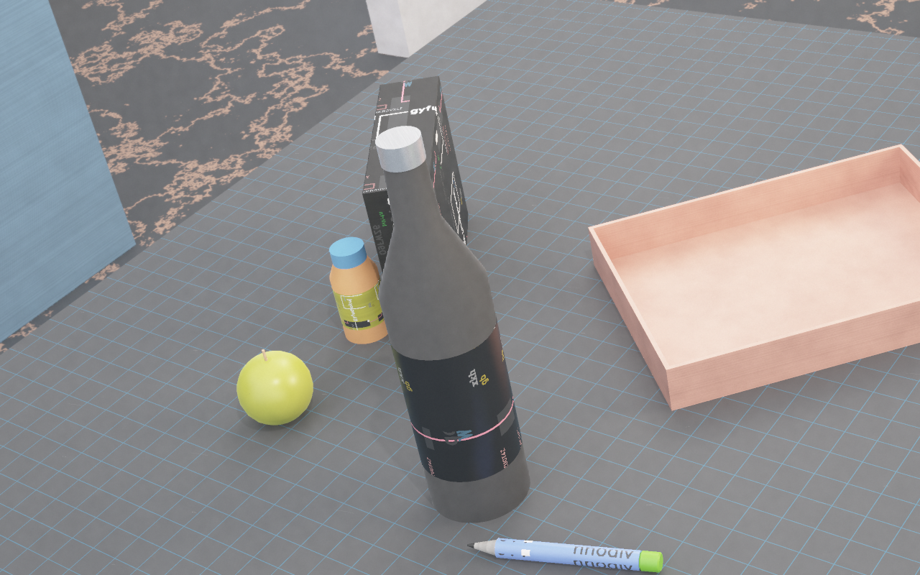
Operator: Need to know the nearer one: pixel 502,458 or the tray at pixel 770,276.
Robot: pixel 502,458
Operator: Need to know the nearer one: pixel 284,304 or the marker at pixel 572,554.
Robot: marker at pixel 572,554
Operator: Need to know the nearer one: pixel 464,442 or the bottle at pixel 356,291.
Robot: pixel 464,442
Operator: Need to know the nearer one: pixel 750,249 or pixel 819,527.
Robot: pixel 819,527
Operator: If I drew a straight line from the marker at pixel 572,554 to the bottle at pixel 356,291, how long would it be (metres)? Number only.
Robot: 0.347
